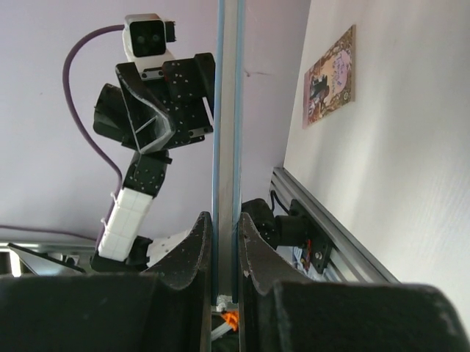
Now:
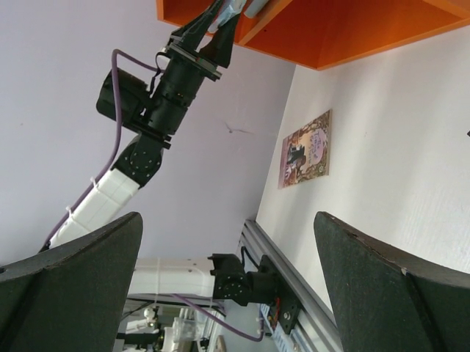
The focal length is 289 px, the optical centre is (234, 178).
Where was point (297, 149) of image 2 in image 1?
[319, 80]
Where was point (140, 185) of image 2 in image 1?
moved
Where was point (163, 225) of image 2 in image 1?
[191, 181]
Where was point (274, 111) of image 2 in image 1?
[293, 46]
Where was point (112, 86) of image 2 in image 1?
moved
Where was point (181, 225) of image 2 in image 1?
[208, 179]
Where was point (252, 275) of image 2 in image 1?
[281, 219]
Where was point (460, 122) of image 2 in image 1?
out of view
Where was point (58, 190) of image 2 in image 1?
[86, 156]
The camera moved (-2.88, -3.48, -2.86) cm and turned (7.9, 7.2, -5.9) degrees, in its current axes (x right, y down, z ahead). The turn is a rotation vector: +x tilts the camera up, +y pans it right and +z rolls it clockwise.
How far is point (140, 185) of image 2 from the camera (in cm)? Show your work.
Match in image 1: it moved, so can't triangulate
Depth by eye ≈ 45.2 cm
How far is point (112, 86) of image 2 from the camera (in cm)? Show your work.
Match in image 1: it moved, so can't triangulate
Depth by eye ≈ 39.9 cm
